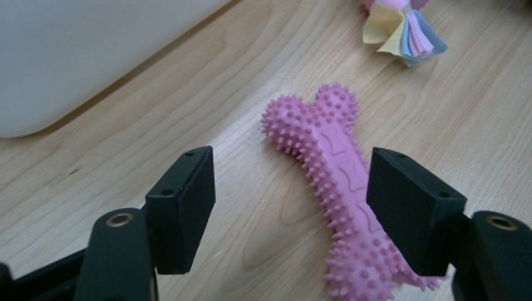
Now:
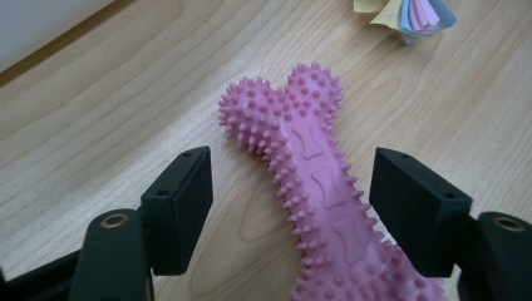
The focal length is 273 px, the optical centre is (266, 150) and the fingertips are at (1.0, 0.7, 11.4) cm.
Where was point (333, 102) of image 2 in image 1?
[351, 112]
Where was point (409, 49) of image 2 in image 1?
[411, 71]
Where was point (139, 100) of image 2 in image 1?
[195, 116]
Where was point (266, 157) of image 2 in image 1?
[300, 156]
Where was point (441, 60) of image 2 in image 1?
[438, 79]
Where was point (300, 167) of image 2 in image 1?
[329, 160]
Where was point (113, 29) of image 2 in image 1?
[171, 62]
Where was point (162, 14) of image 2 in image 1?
[209, 49]
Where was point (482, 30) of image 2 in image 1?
[472, 54]
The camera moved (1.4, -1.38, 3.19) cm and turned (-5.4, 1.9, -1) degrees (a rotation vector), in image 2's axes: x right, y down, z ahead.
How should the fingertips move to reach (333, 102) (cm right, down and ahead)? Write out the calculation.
Match in image 1: (351, 112)
Lens distortion: small
Without the rotation = (351, 112) rotated by (5.4, -1.9, 1) degrees = (343, 87)
Disparity in y = 87 - 102 = -15 px
Pixels from centre = 87 - 150 = -63 px
Depth = (focal length * move down - pixels from centre * move ahead) / disparity = (273 * (-1.38) - (-63) * 3.19) / (-15) = (-376.74 - (-200.97)) / (-15) = -175.77 / (-15) = 11.7 cm
Right of the camera = (x - centre x) * depth / focal length = (333 - 266) * 11.7 / 273 = 2.9 cm
Down from the camera = (y - centre y) * depth / focal length = (102 - 150) * 11.7 / 273 = -2.1 cm
Offset = (right, down, depth) - fingertips = (2.9, -2.1, 11.7) - (1.0, 0.7, 11.4) = (1.9, -2.8, 0.3) cm
Between the fingers? no
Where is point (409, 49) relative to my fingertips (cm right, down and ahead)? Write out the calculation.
Match in image 1: (411, 71)
Lens distortion: small
Without the rotation = (411, 71) rotated by (5.4, -1.9, 1) degrees = (406, 46)
Disparity in x = 406 - 409 = -3 px, too small to triangulate
Estimated depth ~ 16.5 cm
Right of the camera = (x - centre x) * depth / focal length = (409 - 266) * 16.5 / 273 = 8.6 cm
Down from the camera = (y - centre y) * depth / focal length = (49 - 150) * 16.5 / 273 = -6.1 cm
Offset = (right, down, depth) - fingertips = (8.6, -6.1, 16.5) - (1.0, 0.7, 11.4) = (7.6, -6.8, 5.1) cm
Between the fingers? no
